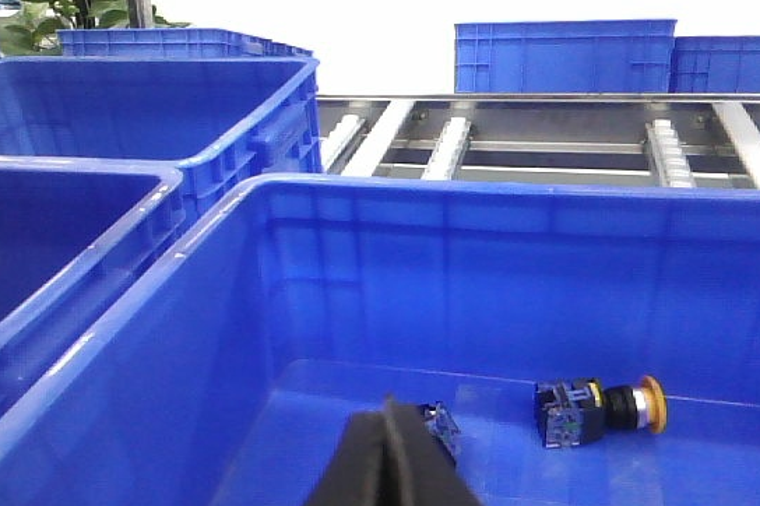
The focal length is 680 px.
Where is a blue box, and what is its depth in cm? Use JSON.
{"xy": [709, 63], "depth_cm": 127.5}
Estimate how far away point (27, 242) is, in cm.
54.2
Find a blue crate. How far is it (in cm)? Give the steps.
Location: (597, 56)
Edges: (456, 55), (669, 55)
Apparent size = 669 − 456 = 213 px
True size ≈ 34.9 cm
Depth = focal length × true size / apparent size = 680 × 34.9 / 213 = 111.4 cm
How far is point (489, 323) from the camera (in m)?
0.480
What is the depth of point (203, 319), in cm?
40.6
